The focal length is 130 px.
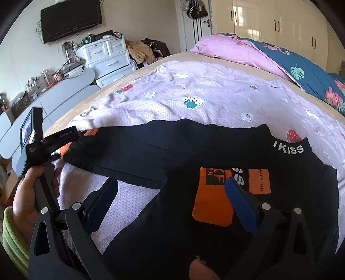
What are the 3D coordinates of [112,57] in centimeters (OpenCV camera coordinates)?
(-65.9, -93.4, 114.4)

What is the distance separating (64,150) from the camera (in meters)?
0.261

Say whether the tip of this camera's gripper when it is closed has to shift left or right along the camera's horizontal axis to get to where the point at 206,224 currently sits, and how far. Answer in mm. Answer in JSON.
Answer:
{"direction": "right", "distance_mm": 43}

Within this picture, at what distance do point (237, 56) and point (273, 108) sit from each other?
768 mm

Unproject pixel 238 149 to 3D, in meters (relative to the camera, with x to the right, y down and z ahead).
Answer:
(0.125, 0.014, 0.222)

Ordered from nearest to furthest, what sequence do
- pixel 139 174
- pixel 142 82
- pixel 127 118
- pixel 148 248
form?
pixel 148 248 < pixel 139 174 < pixel 127 118 < pixel 142 82

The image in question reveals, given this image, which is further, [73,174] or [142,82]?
[142,82]

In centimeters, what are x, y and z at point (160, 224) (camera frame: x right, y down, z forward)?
(-1.4, 10.3, 14.0)

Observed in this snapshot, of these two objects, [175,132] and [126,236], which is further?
[175,132]

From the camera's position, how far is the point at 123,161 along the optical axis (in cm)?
22.3

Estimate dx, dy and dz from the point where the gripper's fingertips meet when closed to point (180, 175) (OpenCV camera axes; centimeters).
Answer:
(1.2, 1.4, 6.0)

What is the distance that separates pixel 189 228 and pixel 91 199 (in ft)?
0.398

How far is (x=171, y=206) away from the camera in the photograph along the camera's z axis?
0.510 ft

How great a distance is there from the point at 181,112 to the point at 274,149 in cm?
23.7

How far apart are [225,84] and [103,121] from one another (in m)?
0.432

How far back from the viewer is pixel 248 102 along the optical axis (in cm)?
34.7

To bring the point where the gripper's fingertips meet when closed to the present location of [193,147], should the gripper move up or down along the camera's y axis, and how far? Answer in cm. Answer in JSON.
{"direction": "up", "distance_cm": 2.6}

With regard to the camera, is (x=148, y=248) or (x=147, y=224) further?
(x=147, y=224)

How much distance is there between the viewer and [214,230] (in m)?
0.133

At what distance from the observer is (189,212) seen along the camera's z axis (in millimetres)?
151

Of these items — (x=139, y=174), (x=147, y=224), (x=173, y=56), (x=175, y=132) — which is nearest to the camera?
(x=147, y=224)

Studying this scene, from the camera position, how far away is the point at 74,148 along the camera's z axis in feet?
0.864

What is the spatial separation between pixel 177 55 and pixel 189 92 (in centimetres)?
89.3

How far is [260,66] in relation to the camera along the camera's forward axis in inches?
28.12

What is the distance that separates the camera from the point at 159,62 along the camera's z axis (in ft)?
2.667

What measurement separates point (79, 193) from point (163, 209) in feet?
0.537

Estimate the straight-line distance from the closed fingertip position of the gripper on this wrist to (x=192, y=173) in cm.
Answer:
7.3
